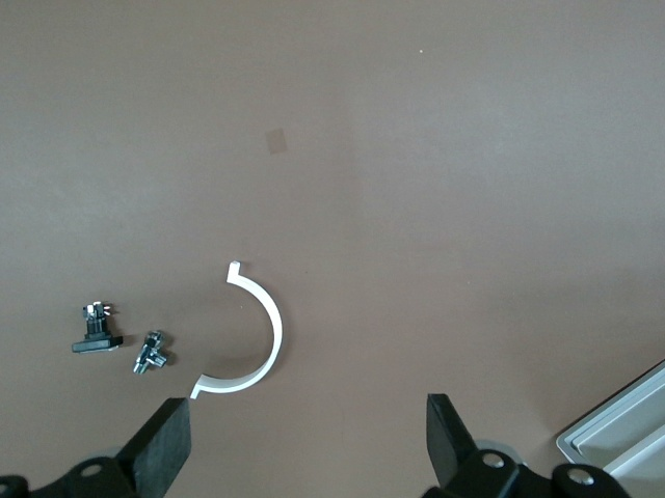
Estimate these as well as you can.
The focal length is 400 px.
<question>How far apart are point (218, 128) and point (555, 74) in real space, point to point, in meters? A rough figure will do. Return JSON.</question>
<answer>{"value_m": 0.43}</answer>
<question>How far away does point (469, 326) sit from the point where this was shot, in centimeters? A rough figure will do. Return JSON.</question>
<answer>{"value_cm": 54}</answer>
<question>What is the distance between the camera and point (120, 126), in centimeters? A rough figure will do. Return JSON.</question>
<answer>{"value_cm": 52}</answer>
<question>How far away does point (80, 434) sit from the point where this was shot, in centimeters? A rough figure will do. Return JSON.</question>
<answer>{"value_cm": 56}</answer>
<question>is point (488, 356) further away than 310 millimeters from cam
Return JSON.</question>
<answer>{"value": true}</answer>
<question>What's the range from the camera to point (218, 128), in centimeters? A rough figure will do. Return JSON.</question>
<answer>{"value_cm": 52}</answer>
